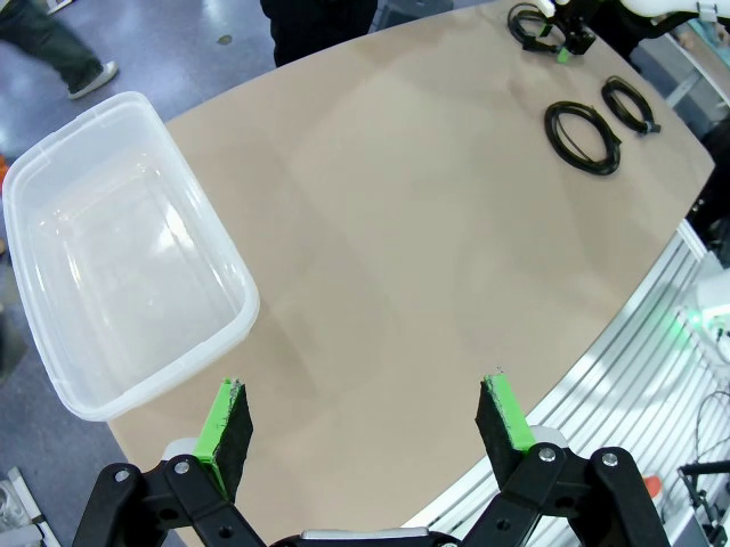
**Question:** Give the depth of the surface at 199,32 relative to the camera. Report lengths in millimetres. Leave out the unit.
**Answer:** 1760

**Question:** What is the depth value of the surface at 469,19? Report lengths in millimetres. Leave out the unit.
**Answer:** 692

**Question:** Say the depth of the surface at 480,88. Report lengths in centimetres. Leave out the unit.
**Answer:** 61.9

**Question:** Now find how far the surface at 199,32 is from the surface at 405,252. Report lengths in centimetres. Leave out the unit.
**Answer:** 200.0

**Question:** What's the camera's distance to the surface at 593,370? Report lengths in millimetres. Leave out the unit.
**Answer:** 631

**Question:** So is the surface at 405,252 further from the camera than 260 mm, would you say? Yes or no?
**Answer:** Yes

